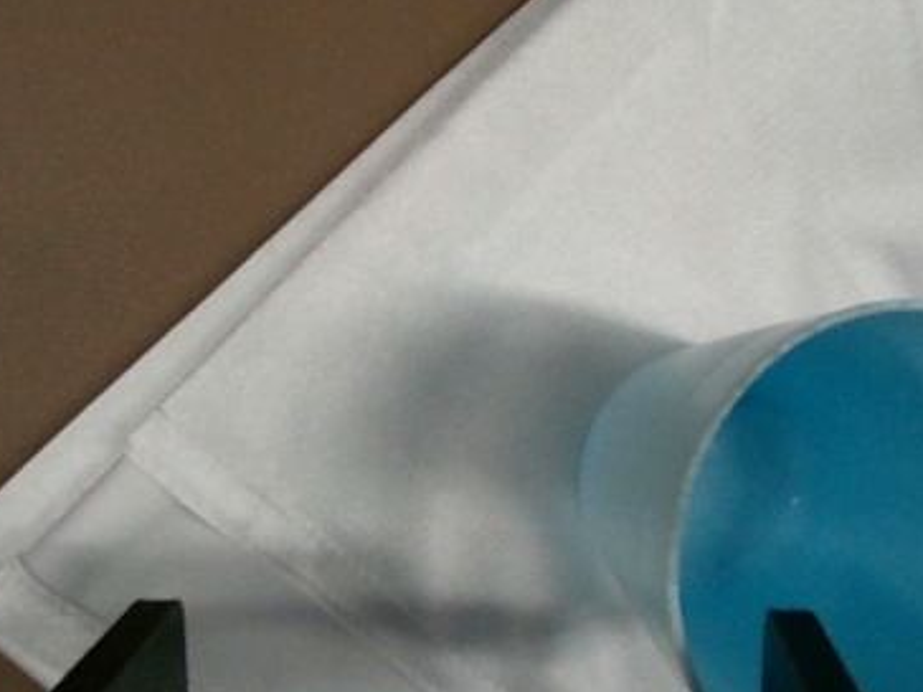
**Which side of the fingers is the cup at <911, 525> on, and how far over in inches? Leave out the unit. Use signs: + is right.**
3.2

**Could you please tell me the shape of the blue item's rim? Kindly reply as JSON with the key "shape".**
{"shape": "round"}

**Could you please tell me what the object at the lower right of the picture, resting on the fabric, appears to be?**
It appears to be a cup.

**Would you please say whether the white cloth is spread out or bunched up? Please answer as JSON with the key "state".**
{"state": "spread out"}

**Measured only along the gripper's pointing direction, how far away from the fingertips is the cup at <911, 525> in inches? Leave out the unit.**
0.9

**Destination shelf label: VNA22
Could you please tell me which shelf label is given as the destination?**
The destination shelf label is VNA22.

